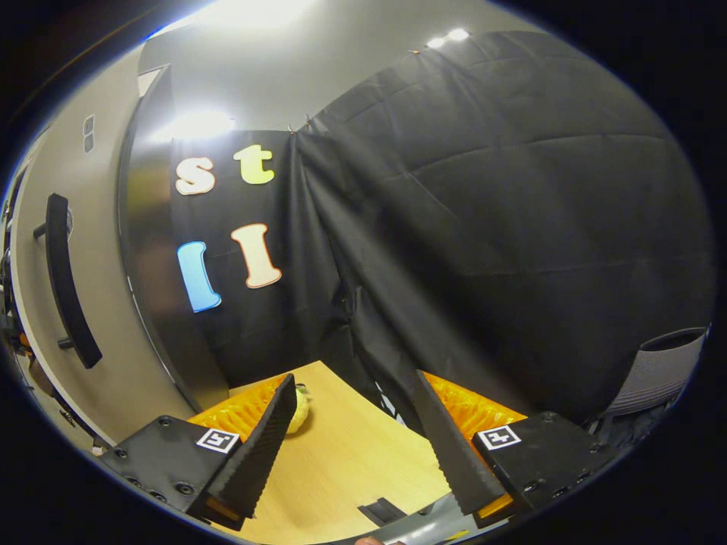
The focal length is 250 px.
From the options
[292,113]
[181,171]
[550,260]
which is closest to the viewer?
[550,260]

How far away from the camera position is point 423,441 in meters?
0.40

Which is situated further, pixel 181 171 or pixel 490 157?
pixel 181 171

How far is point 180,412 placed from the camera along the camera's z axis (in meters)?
0.24

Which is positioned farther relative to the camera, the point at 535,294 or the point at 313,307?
the point at 313,307

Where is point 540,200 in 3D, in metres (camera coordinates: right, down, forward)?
(0.423, -0.197, 0.435)

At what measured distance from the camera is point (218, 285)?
2.770 feet

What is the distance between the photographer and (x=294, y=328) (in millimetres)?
1085

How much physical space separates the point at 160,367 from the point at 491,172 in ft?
2.72

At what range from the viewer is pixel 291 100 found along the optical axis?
44.93 inches

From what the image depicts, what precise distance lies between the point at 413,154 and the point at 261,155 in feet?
2.78

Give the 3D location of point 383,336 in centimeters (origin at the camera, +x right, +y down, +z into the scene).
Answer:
(8.4, 29.6, 94.6)

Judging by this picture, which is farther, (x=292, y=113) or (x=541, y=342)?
(x=292, y=113)

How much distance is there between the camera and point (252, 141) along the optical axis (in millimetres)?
1031

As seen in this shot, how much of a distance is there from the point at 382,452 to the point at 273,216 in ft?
3.72

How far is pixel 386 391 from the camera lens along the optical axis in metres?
0.94

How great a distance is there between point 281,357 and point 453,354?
761 millimetres

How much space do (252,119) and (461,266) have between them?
146.3 centimetres

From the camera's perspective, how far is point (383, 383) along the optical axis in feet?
3.11

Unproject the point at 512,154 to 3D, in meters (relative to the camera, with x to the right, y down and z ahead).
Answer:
(0.380, -0.339, 0.454)

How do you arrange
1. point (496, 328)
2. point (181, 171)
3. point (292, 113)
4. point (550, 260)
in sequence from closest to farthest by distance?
point (550, 260), point (496, 328), point (181, 171), point (292, 113)

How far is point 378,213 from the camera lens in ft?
2.76

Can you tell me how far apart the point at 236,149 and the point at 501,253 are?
1.27 metres
